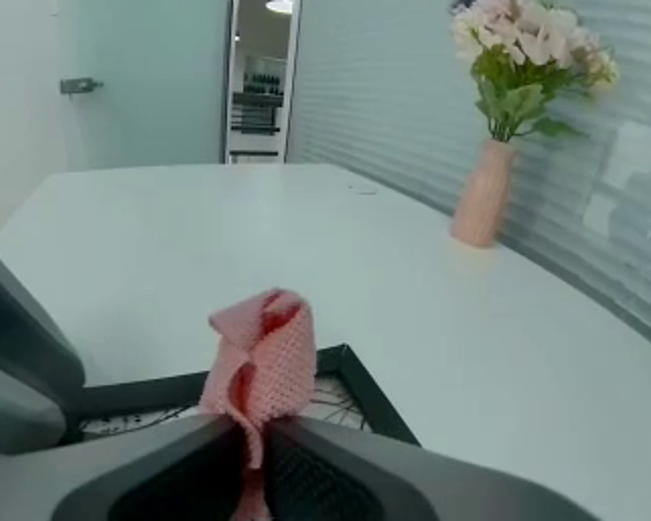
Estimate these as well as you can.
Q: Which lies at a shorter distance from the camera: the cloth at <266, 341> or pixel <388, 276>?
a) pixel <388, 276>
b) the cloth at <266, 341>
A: b
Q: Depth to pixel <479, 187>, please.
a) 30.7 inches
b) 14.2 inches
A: b
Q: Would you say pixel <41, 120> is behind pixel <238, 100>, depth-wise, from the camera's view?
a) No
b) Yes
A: a
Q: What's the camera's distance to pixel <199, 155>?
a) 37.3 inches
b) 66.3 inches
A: b
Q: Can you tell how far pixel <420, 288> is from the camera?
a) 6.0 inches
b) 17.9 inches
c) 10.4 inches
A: c
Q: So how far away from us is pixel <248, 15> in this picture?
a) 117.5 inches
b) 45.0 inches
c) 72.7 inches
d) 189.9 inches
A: a
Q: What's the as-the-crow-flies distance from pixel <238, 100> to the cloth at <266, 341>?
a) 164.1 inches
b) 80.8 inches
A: b
